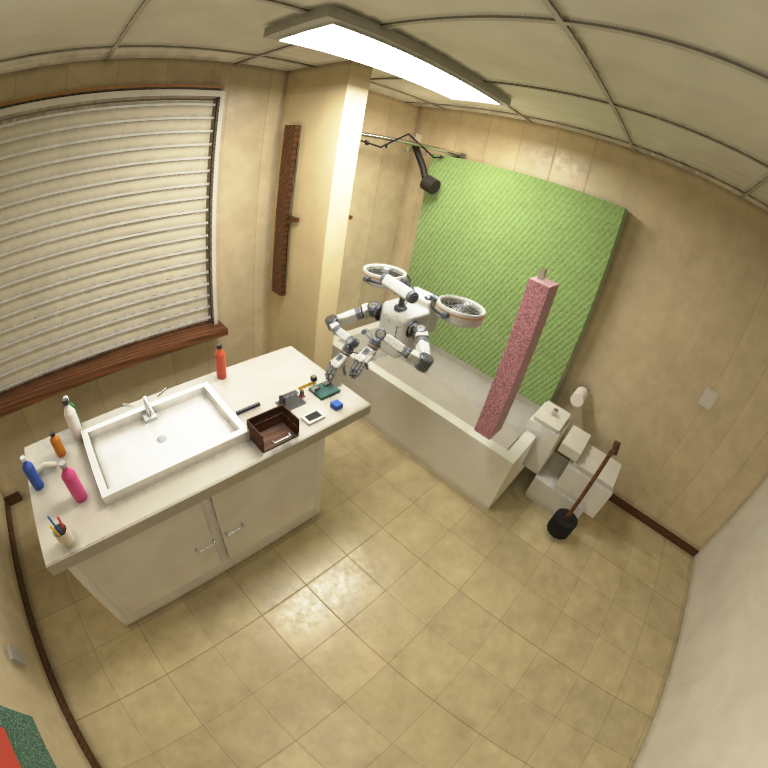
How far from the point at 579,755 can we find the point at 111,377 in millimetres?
3748

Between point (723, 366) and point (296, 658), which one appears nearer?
point (296, 658)

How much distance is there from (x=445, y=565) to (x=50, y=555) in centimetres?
217.0

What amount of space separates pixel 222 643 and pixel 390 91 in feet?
12.739

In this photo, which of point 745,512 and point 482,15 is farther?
point 745,512

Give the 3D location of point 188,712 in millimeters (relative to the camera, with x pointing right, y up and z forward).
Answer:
(-963, -1617, 1156)

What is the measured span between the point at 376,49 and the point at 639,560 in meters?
3.720

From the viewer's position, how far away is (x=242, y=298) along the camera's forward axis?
8.761 ft

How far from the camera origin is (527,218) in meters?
2.449

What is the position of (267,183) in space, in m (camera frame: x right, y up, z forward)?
(-0.822, 1.415, 2.300)

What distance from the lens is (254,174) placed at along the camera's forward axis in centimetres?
218.7

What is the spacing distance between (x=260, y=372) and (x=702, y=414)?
3.151 m

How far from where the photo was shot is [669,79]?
26.35 inches

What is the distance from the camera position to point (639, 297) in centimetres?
223.5

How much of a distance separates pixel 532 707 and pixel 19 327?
3.652 meters

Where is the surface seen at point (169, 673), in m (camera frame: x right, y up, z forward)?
(-1.106, -1.492, 1.297)

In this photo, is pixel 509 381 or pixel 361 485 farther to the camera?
pixel 361 485

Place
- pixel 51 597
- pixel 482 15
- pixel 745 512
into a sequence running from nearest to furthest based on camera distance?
1. pixel 482 15
2. pixel 51 597
3. pixel 745 512

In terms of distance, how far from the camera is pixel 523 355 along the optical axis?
1885 millimetres

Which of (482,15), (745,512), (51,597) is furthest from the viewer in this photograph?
(745,512)

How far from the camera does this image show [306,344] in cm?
266.9

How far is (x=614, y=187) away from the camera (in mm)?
2069

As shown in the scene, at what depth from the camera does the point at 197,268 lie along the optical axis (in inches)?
89.13
